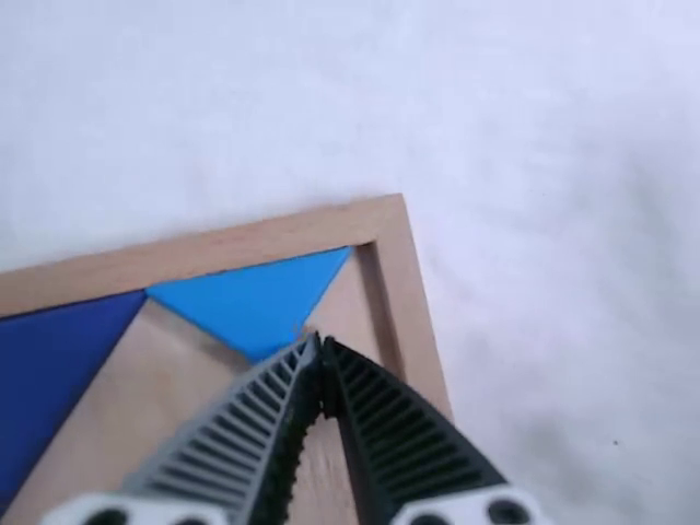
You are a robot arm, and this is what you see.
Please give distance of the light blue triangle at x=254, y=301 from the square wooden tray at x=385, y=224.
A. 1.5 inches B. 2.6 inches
A.
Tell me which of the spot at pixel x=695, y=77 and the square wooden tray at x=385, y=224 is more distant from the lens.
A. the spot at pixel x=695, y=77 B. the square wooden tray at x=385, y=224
A.
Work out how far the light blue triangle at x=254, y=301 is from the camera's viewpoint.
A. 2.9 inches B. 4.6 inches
B.
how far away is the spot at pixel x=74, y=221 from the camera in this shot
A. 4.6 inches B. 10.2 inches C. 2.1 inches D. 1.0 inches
A.
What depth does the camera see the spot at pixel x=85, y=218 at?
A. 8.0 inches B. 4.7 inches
B.
